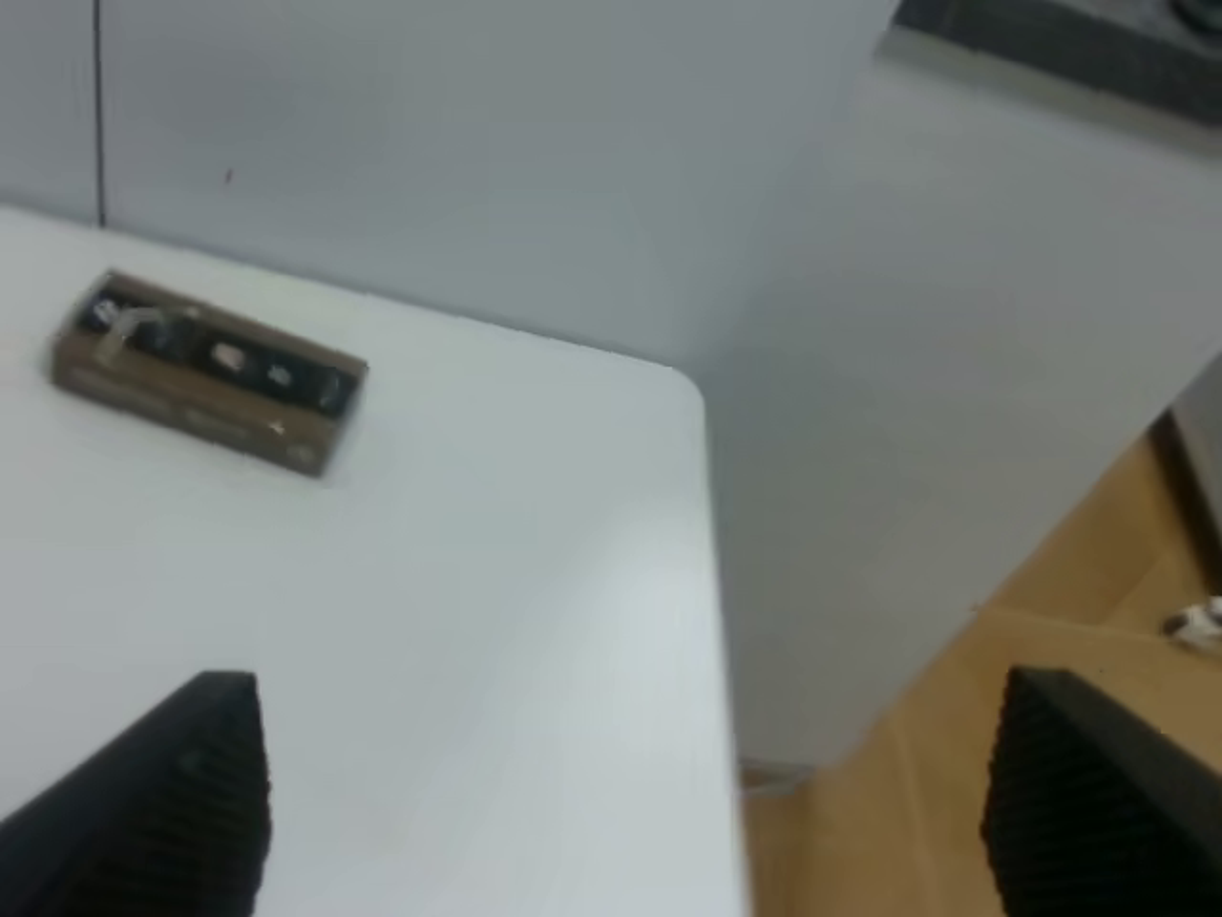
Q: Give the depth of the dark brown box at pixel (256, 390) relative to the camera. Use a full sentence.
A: In this image, the depth of the dark brown box at pixel (256, 390) is roughly 632 millimetres.
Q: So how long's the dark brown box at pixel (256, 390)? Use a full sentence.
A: End to end, the dark brown box at pixel (256, 390) spans about 156 millimetres.
